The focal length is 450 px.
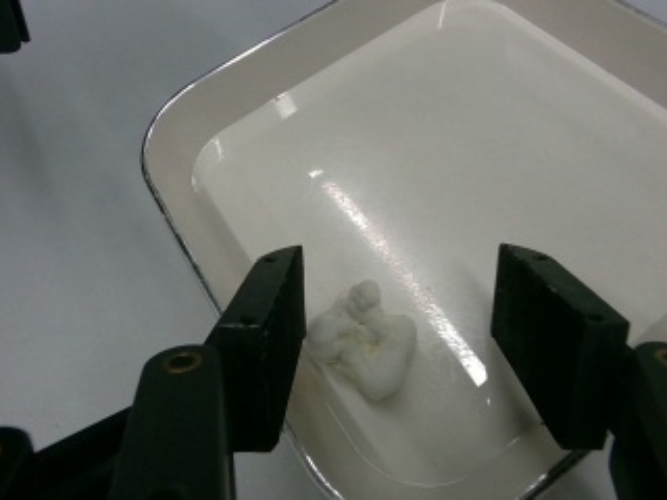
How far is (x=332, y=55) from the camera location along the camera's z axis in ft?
0.55

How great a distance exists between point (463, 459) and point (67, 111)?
0.19m

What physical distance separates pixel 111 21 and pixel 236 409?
21.1cm

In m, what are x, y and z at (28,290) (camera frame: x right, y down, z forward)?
(-0.097, 0.013, 0.150)

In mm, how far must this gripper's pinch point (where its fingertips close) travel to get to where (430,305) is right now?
14

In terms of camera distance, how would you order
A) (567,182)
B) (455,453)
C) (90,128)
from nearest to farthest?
(455,453) < (567,182) < (90,128)

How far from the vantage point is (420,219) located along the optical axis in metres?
0.13

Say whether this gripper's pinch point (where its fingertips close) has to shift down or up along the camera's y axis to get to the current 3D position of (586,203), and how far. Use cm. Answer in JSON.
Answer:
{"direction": "up", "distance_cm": 2.0}

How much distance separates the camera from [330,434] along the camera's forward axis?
0.11 metres

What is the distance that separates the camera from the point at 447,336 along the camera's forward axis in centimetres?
11.4

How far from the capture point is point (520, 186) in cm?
12.9

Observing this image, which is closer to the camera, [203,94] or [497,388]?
[497,388]

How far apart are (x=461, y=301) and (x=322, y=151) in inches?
2.69

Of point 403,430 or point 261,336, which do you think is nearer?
point 261,336

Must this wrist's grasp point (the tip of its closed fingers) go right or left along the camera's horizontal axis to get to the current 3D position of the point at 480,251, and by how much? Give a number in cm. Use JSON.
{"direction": "right", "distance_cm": 2.5}

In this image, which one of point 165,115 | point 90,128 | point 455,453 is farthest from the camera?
point 90,128

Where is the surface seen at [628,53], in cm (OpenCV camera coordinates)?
(9.2, -6.2, 13.5)

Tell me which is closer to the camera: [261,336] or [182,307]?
[261,336]

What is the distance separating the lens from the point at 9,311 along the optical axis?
147 millimetres

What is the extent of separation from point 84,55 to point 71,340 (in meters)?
0.13

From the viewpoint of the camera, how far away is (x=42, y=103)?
19.4 centimetres

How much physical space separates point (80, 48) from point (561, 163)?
0.21 metres

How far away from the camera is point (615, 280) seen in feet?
0.36

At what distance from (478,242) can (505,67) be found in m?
0.07

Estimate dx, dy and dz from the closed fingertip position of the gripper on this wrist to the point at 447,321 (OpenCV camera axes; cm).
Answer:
(1.3, 1.2, 0.4)

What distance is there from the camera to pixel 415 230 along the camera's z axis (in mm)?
130

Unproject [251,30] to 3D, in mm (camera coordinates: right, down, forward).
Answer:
(-34, -92, 191)
